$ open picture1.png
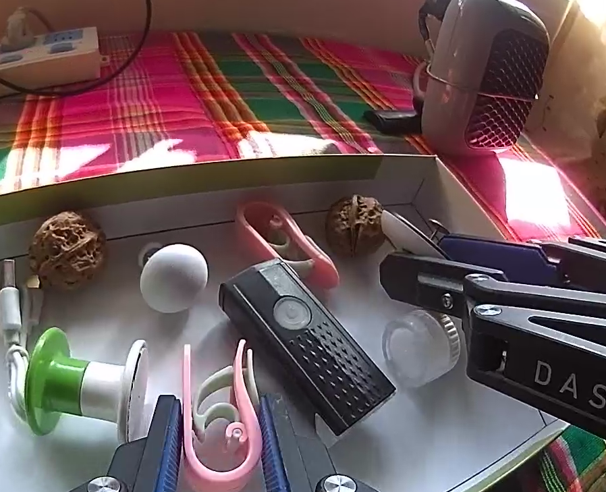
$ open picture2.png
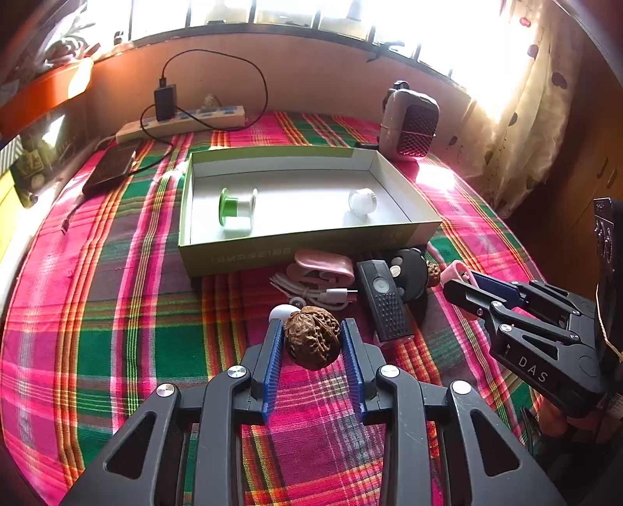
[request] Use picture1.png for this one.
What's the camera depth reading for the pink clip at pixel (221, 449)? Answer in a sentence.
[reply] The camera is 10.2 cm from the pink clip at pixel (221, 449).
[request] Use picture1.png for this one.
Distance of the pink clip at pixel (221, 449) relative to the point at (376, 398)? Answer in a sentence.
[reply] It comes to 5.0 cm.
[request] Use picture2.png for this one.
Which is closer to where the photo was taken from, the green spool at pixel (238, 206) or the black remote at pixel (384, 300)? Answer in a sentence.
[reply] Pretty sure it's the black remote.
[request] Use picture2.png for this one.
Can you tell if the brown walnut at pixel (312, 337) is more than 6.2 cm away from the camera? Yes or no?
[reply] yes
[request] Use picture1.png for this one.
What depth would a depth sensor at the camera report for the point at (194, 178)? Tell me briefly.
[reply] About 16.4 cm.
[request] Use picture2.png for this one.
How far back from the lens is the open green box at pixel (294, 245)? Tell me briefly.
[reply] Depth: 17.7 cm.
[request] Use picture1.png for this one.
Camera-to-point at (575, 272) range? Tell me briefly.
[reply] Maybe 14.8 cm.
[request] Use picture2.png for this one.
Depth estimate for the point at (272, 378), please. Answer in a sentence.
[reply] It's 8.1 cm away.
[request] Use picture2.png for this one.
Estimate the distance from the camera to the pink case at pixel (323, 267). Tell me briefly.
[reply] 16.9 cm.
